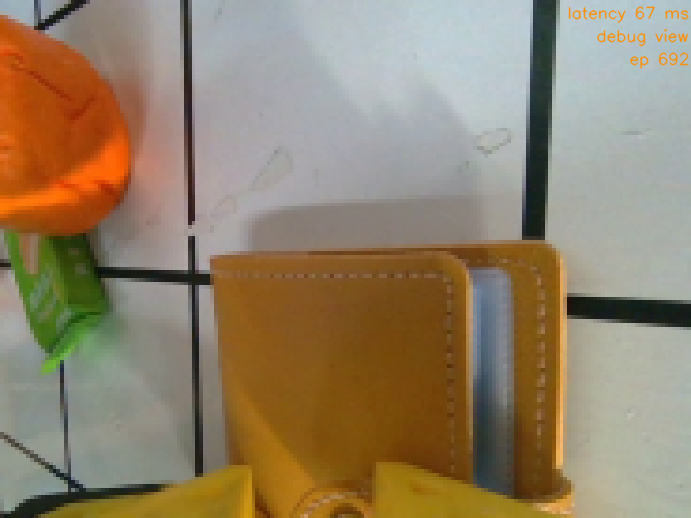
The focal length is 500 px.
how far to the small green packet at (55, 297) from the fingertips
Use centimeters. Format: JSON {"estimate_cm": 13.7}
